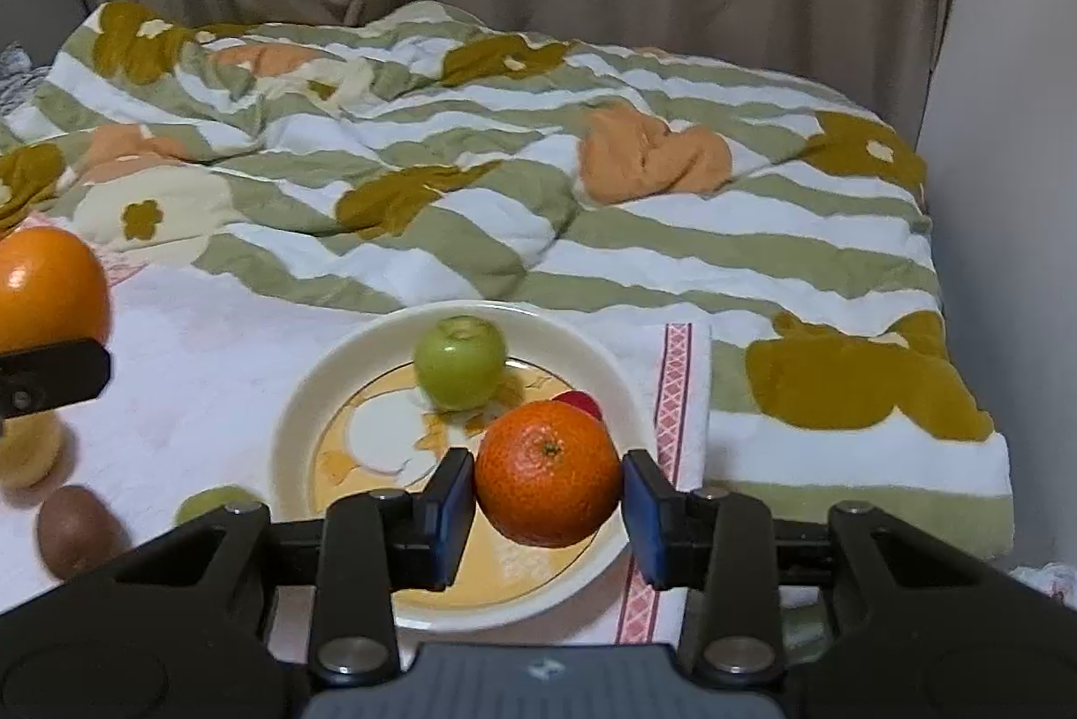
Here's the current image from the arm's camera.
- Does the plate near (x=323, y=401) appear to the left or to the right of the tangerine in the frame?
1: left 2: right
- 1
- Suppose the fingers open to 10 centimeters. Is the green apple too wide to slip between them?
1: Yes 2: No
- 2
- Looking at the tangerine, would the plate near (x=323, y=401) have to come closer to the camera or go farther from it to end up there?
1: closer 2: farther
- 1
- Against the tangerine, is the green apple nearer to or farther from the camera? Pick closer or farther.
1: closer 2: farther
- 2
